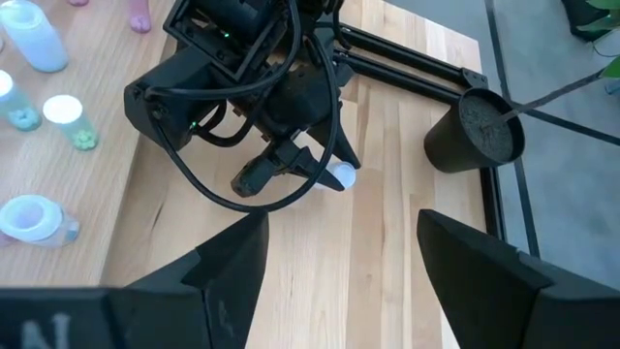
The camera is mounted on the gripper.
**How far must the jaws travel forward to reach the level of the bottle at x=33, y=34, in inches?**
The bottle at x=33, y=34: 8.2 in.

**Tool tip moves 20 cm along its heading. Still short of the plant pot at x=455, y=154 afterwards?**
yes

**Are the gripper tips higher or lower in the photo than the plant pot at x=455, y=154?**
In the photo, the gripper tips appear lower than the plant pot at x=455, y=154.

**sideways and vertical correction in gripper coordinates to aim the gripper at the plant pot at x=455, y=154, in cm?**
It's 20.2 cm right and 8.0 cm down in the gripper's frame.

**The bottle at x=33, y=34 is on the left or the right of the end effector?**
Pretty sure it's left.

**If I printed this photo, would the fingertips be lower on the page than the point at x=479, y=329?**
No.

